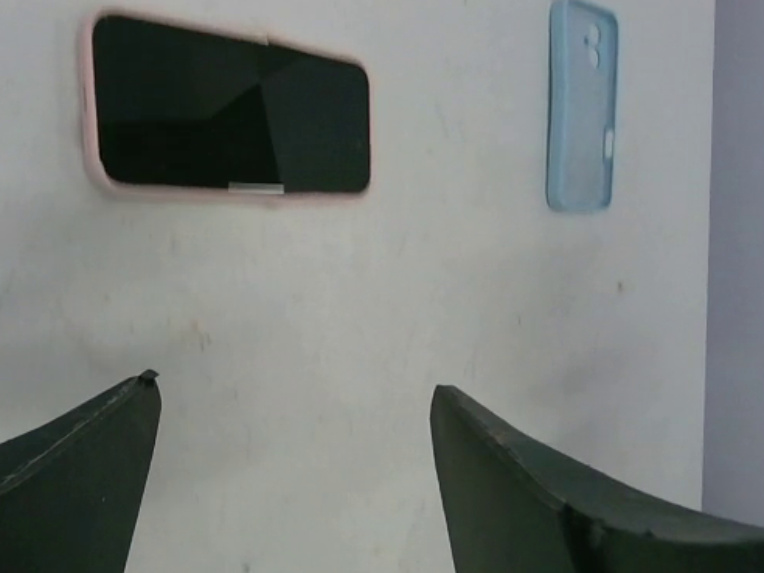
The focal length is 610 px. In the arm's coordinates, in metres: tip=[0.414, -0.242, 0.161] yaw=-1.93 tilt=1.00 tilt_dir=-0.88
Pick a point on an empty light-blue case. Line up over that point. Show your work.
Empty light-blue case: pixel (581, 101)
Going straight down, the gripper lands at: (102, 346)
Gap right in the picture ≈ 0.356 m
Gap up in the picture ≈ 0.166 m
Picture right, in the arm's axes = (cos(yaw), sin(yaw)) = (cos(-1.93), sin(-1.93)) = (-0.352, -0.936)
Picture up, in the arm's axes = (-sin(yaw), cos(yaw)) = (0.936, -0.352)
Move = gap right × picture right + gap up × picture up = 0.356 × (-0.352, -0.936) + 0.166 × (0.936, -0.352) = (0.030, -0.392) m
Target = tip + move = (0.414, -0.242) + (0.030, -0.392) = (0.444, -0.634) m
Distance to move = √(0.030² + (-0.392)²) = 0.393 m
Lined up before the move (within 0.02 m)? 0.393 ≥ 0.02, so no
